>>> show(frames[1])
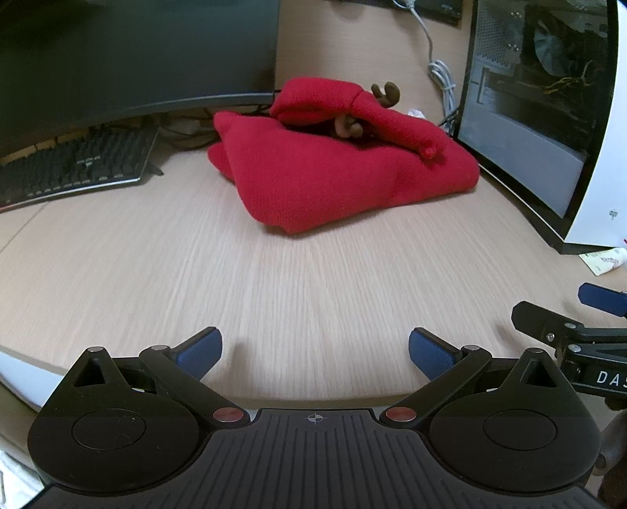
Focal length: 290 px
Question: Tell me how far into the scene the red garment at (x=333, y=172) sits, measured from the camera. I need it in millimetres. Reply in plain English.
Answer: The depth at the red garment at (x=333, y=172) is 258 mm.

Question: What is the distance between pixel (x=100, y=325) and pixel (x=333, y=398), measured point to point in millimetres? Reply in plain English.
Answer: Pixel (x=100, y=325) and pixel (x=333, y=398) are 171 mm apart.

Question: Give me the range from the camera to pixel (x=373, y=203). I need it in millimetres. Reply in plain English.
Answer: From where the picture was taken, pixel (x=373, y=203) is about 289 mm away.

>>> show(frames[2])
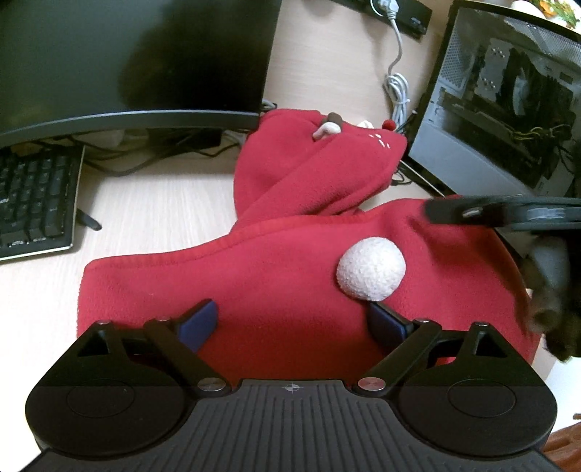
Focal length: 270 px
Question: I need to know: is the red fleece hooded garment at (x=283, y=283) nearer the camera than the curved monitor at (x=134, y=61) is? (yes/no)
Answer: yes

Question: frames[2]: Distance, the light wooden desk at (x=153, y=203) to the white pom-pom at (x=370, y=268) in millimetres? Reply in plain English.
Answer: From the light wooden desk at (x=153, y=203) to the white pom-pom at (x=370, y=268) it is 238 mm.

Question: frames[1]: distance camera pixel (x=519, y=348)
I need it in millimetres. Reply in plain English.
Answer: Pixel (x=519, y=348) is at a depth of 173 mm.

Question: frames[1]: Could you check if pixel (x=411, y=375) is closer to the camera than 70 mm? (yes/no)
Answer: no

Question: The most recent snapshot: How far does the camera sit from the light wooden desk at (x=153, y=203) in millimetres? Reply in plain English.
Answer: In camera coordinates, the light wooden desk at (x=153, y=203) has a depth of 268 mm.

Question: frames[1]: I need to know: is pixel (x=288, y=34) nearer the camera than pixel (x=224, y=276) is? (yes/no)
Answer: no

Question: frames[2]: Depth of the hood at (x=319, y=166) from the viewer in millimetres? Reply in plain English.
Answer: From the lens, the hood at (x=319, y=166) is about 213 mm away.

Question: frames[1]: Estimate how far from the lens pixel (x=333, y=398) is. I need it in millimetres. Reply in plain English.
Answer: Looking through the camera, pixel (x=333, y=398) is about 149 mm away.

